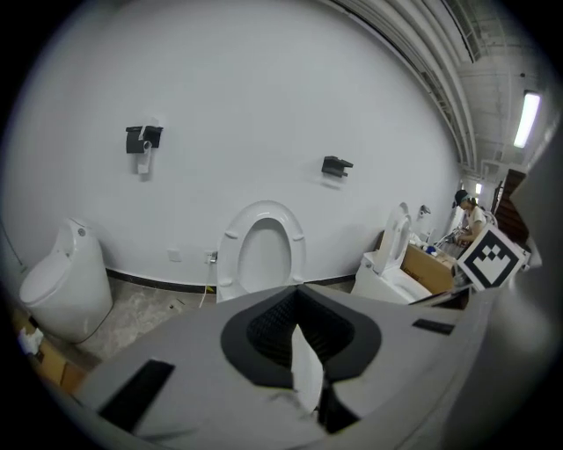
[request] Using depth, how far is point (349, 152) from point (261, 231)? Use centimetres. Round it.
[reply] 79cm.
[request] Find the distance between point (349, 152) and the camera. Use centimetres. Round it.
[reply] 81cm.
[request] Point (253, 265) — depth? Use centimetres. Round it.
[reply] 52cm.
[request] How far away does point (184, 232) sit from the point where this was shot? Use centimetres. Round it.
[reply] 67cm.
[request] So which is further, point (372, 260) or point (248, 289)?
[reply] Point (372, 260).
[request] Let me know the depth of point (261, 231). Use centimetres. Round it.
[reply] 52cm.
